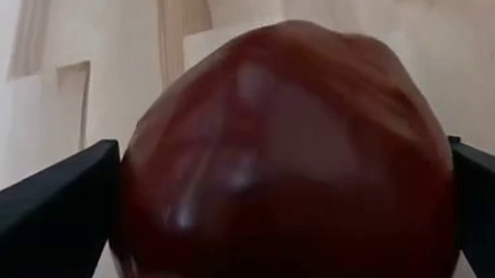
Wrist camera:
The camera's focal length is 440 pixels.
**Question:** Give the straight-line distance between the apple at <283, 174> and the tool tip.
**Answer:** ~0.034 meters.

